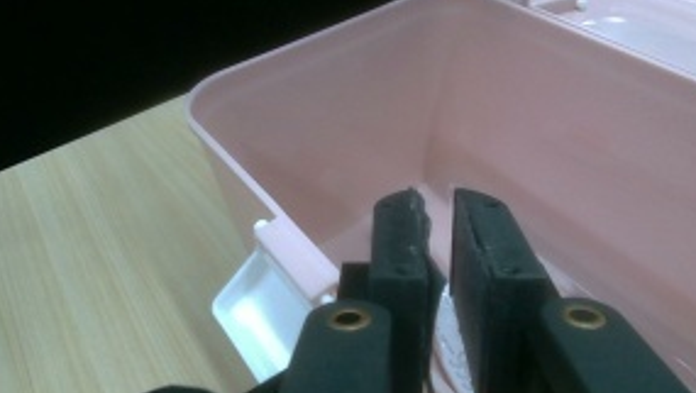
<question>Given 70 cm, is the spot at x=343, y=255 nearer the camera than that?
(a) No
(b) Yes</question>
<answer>(b)</answer>
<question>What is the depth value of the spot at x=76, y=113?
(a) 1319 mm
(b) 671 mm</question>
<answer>(b)</answer>
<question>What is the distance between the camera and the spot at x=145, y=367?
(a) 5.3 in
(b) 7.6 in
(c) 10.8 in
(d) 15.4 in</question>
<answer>(c)</answer>
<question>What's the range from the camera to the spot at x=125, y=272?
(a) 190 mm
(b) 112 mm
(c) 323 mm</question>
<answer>(c)</answer>
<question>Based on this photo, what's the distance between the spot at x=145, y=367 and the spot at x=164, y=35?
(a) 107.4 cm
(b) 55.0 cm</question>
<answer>(b)</answer>
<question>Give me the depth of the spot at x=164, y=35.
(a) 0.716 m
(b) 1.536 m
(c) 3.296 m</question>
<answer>(a)</answer>
